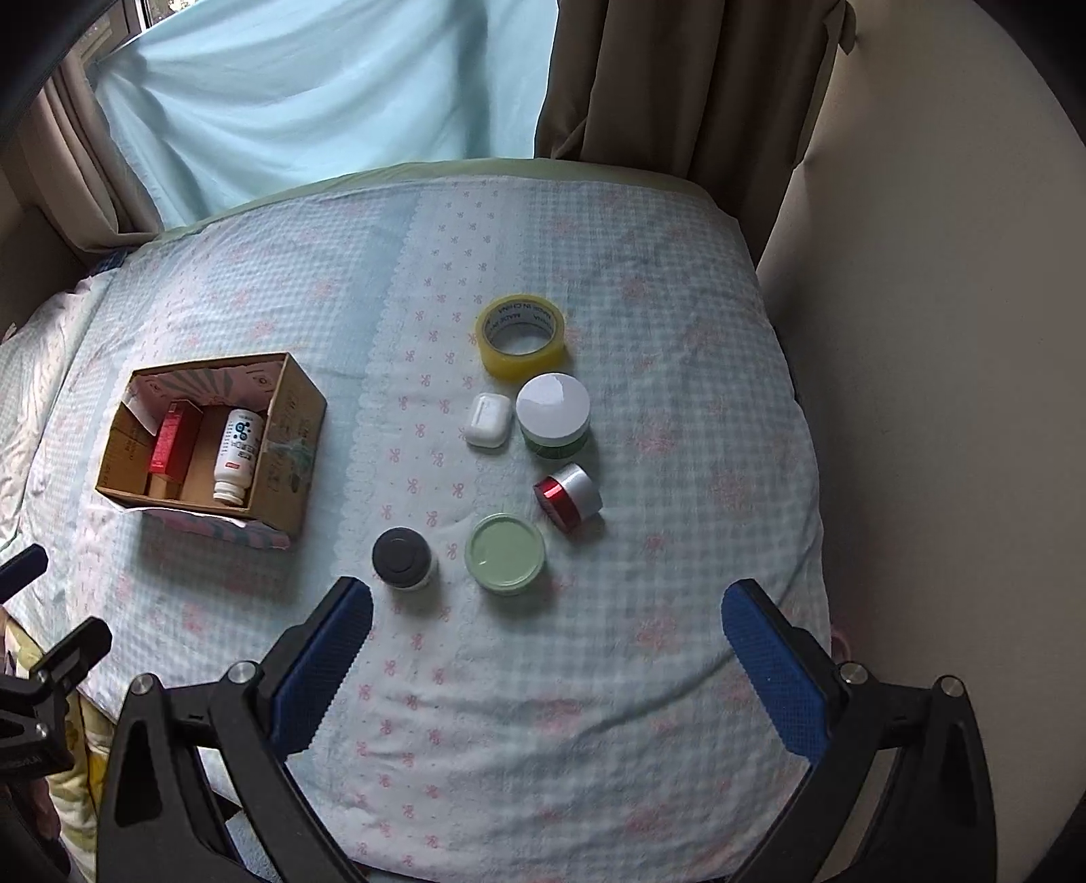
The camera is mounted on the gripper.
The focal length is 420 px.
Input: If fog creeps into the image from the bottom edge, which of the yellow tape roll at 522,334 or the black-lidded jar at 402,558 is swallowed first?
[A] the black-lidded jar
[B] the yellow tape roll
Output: [A] the black-lidded jar
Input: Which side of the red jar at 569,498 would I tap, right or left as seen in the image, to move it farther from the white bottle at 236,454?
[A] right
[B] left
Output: [B] left
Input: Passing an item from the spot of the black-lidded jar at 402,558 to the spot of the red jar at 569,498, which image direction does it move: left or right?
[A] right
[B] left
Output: [A] right
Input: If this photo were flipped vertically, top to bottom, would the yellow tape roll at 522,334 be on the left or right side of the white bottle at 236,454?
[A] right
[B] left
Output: [A] right
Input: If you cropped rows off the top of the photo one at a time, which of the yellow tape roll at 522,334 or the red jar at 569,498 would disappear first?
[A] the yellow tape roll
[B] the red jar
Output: [A] the yellow tape roll
